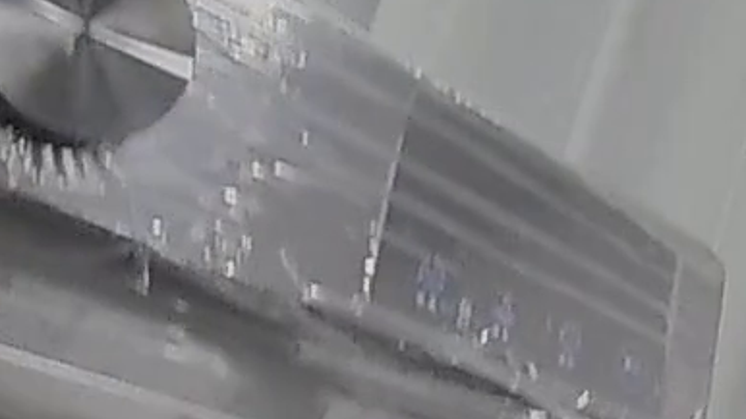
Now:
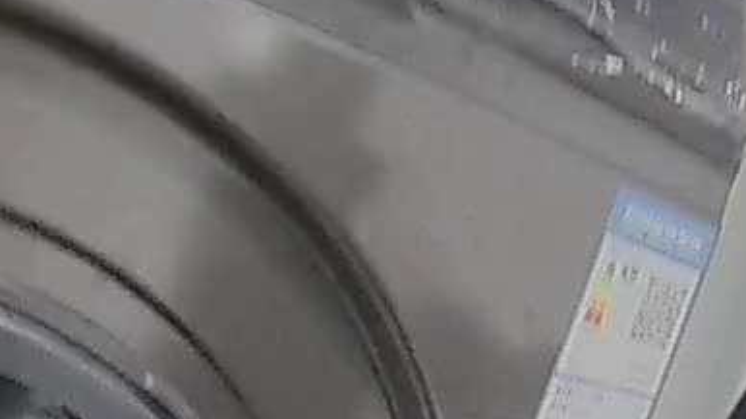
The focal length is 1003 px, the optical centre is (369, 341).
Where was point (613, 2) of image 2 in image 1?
[537, 363]
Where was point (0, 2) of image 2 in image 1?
out of view
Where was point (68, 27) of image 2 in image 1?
out of view
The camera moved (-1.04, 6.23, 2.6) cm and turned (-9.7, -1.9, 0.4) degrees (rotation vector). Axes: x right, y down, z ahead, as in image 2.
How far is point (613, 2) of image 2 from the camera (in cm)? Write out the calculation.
In image 1: (537, 363)
Lens distortion: too large to triangulate
Depth by eye: about 32.8 cm
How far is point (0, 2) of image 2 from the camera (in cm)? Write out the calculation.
In image 1: out of view, so can't triangulate
Depth by eye: about 23.6 cm
